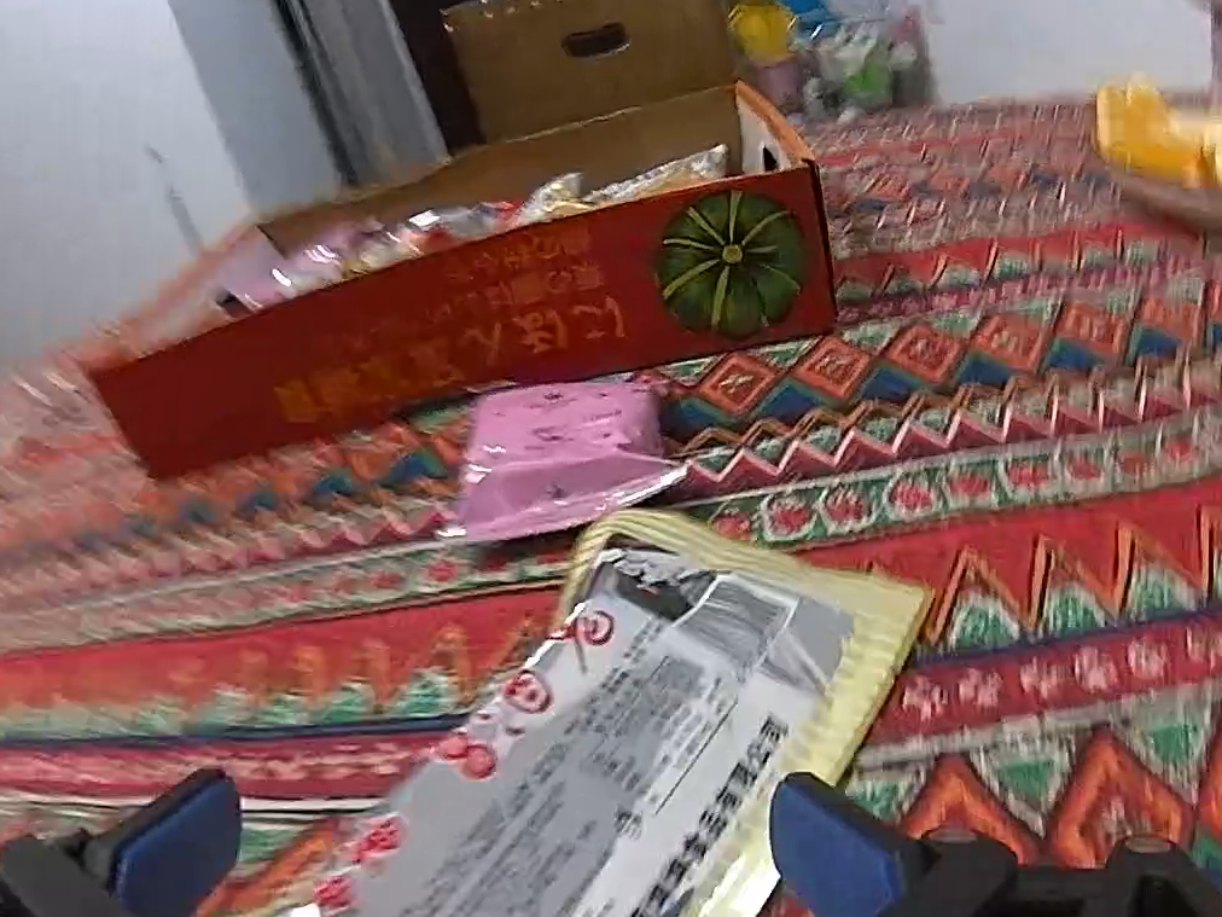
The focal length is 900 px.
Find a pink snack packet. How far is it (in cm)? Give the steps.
Pixel: (569, 454)
Opposite edges: (462, 472), (659, 437)
Apparent size = √((659 − 462)² + (472 − 437)²) = 200 px
Actual size ≈ 6.2 cm
Distance = focal length × actual size / apparent size = 900 × 6.2 / 200 = 27.9 cm
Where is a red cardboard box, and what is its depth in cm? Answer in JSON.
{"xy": [703, 268], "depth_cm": 31.6}
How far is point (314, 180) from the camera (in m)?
3.146
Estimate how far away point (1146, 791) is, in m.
0.142
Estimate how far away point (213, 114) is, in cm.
247.1
